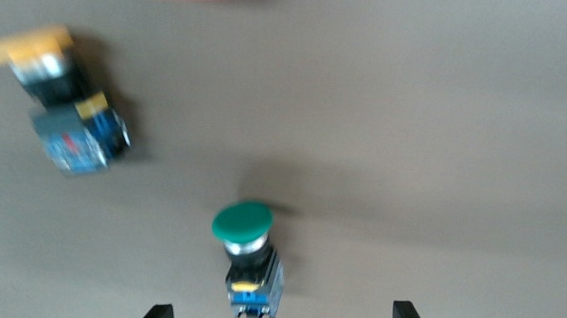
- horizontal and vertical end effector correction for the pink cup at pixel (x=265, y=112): not found
- end effector approach distance the yellow-capped button: 0.052 m
